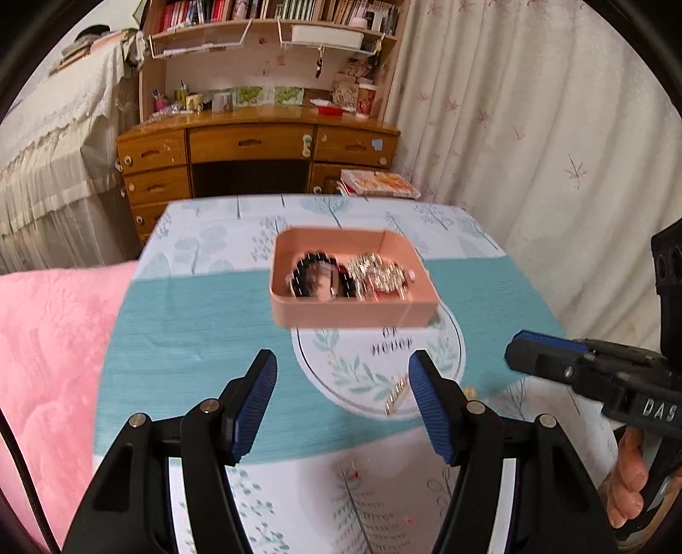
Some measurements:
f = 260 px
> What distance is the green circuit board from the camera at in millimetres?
I don't see the green circuit board anywhere in the frame.
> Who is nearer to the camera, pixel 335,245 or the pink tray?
the pink tray
